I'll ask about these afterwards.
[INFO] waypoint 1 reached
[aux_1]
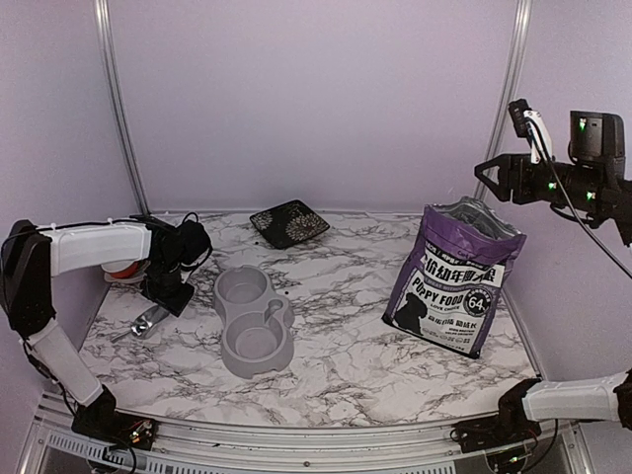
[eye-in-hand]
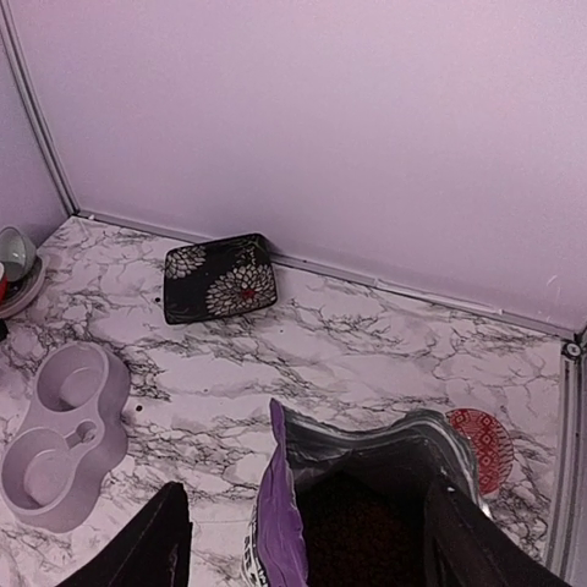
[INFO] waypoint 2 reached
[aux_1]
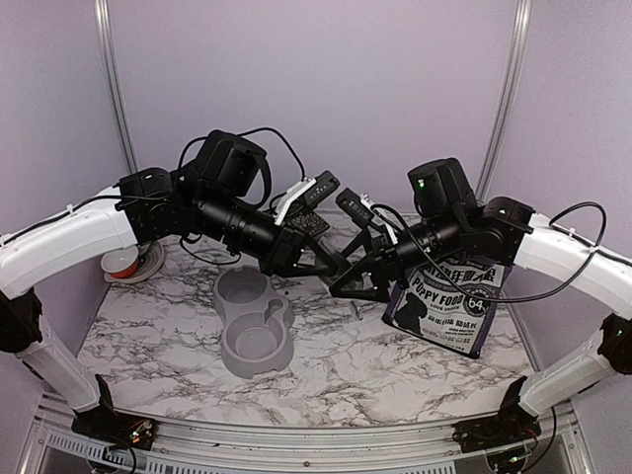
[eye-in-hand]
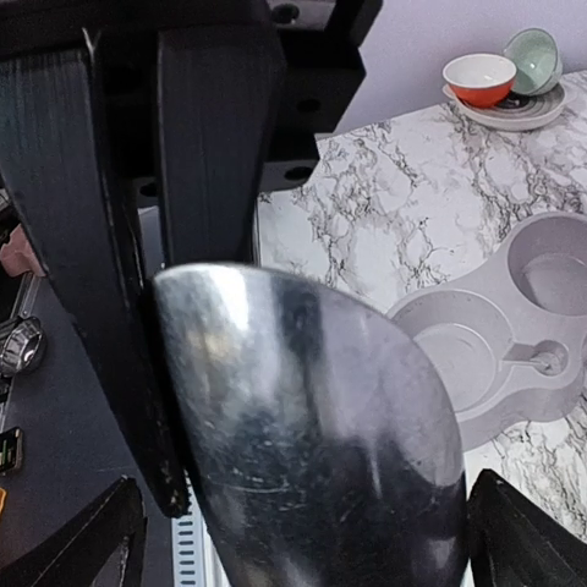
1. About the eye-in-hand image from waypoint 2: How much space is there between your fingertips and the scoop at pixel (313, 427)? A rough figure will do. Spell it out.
Two inches
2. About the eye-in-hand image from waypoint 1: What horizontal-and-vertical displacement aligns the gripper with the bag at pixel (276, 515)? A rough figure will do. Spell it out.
One inch left, four inches down
